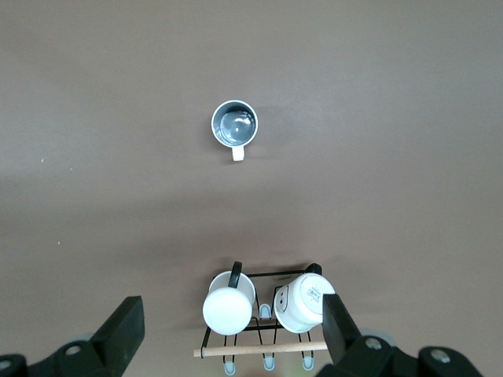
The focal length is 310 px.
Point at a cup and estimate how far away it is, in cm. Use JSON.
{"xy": [234, 122], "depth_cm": 61.5}
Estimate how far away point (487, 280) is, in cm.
67.0
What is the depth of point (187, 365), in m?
0.718
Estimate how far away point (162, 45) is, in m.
0.614
